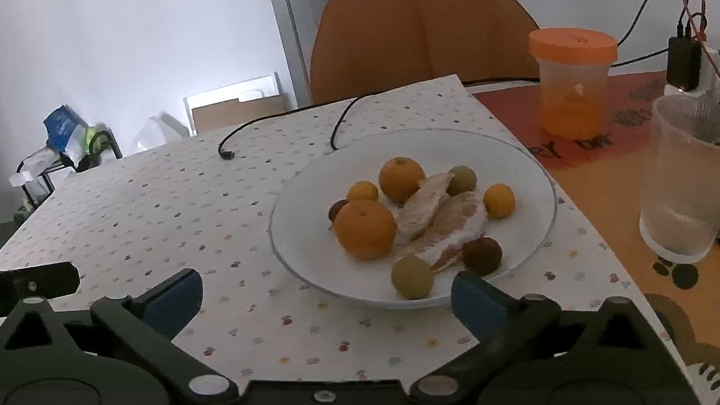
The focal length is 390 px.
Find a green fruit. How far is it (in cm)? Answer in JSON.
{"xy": [413, 278], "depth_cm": 22.7}
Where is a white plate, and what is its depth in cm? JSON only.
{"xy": [306, 245], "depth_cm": 28.3}
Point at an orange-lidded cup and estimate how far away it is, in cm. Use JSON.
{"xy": [576, 59], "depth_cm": 31.7}
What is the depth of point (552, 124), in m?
0.384
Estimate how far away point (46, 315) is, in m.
0.067
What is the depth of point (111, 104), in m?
1.807
